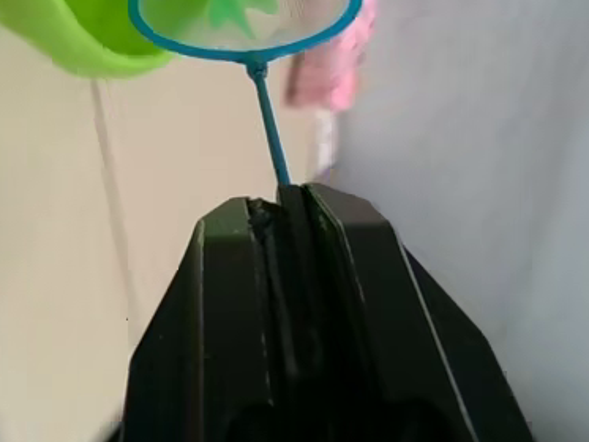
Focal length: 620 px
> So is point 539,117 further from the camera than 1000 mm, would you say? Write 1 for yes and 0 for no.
0
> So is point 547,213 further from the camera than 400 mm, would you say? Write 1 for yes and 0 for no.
1
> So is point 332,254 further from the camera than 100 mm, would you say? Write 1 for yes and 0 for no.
0
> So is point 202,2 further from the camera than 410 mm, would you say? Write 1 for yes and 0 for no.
0
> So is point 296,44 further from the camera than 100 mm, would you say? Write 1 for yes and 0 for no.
1
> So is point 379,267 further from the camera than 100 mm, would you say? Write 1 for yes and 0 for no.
0
